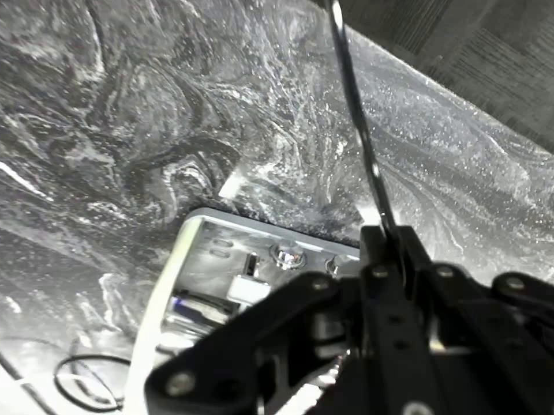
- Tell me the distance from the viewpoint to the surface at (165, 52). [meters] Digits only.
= 0.393
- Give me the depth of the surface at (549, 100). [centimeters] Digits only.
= 130.0
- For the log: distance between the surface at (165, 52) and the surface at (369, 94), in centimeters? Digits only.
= 19.1
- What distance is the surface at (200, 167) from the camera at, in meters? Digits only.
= 0.444
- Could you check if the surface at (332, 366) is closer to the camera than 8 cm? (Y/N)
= N
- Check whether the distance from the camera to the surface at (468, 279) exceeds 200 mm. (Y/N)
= N
